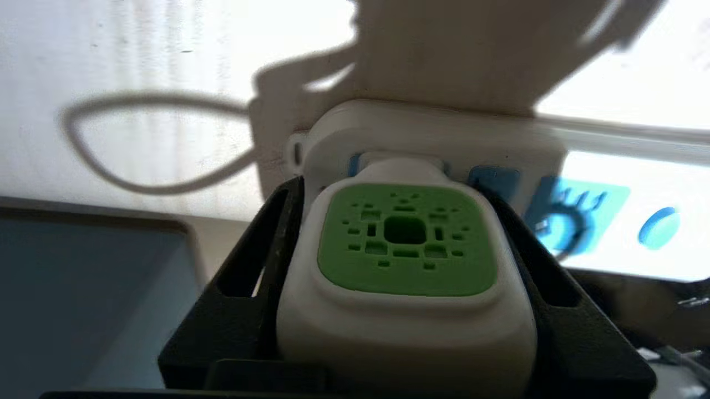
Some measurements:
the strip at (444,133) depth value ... 12.3 cm
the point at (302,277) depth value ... 7.5 cm
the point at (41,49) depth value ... 13.2 cm
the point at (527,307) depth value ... 7.4 cm
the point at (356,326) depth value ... 6.9 cm
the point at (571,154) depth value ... 12.2 cm
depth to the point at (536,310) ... 7.7 cm
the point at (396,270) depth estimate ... 7.5 cm
